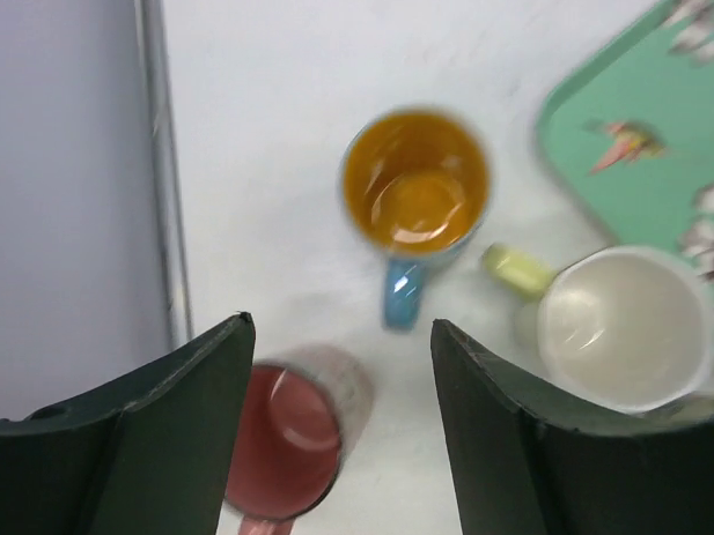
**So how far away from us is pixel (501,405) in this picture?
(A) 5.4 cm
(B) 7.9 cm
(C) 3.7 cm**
(B) 7.9 cm

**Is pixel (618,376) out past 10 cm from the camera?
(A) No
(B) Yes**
(B) Yes

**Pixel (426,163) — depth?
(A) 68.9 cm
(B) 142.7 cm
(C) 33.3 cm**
(C) 33.3 cm

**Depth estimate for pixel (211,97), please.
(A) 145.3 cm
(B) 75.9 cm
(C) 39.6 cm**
(C) 39.6 cm

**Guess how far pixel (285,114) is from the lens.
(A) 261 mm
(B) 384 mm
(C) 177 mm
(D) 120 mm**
(B) 384 mm

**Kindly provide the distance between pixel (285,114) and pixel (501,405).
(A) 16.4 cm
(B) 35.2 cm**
(B) 35.2 cm

